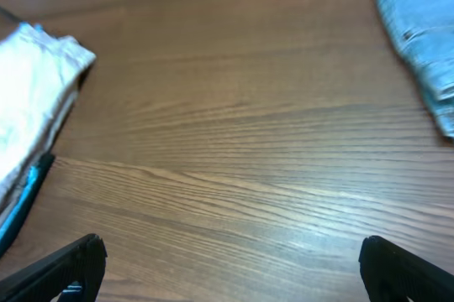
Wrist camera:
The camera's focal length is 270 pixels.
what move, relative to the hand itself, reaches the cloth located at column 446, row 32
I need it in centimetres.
24.7 cm to the right, 6.6 cm up, 27.1 cm forward
